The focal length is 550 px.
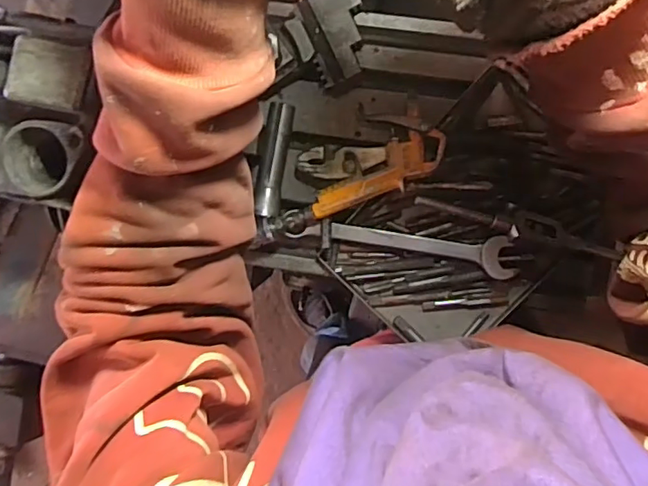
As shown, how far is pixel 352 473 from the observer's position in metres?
0.26

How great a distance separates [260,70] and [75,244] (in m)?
0.13

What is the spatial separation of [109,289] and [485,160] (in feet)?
1.14

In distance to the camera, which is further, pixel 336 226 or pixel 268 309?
pixel 268 309

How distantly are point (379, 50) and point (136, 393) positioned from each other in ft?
1.20

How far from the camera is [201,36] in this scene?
9.02 inches

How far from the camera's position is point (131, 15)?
23.3 centimetres

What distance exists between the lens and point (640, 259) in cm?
32.7

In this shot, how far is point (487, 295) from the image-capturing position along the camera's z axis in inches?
20.13

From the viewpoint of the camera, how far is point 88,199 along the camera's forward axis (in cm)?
28.8

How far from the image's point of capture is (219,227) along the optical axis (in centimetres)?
31.1

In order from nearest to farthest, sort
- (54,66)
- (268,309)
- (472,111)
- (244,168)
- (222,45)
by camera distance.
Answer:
1. (222,45)
2. (54,66)
3. (244,168)
4. (472,111)
5. (268,309)

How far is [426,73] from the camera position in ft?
1.65

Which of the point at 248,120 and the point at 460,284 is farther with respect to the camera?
the point at 460,284

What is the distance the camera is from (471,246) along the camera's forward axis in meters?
0.49

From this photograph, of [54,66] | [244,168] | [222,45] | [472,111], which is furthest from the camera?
[472,111]

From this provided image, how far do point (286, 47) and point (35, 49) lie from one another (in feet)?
0.78

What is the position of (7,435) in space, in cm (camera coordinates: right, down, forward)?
(-24.4, 14.8, 42.6)

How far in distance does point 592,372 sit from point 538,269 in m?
0.17

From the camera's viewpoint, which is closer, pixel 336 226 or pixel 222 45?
pixel 222 45

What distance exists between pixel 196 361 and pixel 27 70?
0.585ft

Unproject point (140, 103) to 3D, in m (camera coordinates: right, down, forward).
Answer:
(-0.080, -0.061, 0.242)

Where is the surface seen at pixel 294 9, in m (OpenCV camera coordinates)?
(-0.026, -0.209, 0.494)
